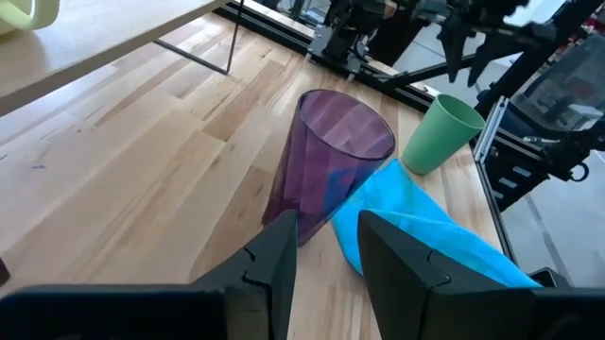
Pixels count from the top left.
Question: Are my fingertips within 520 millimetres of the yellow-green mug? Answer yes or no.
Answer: yes

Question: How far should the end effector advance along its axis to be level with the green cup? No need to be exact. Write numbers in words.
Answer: three hundred fifty-two millimetres

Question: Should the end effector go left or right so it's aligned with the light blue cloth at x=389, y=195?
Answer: right

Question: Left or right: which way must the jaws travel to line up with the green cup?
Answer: right

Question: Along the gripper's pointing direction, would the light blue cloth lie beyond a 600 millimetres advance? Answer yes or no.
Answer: no

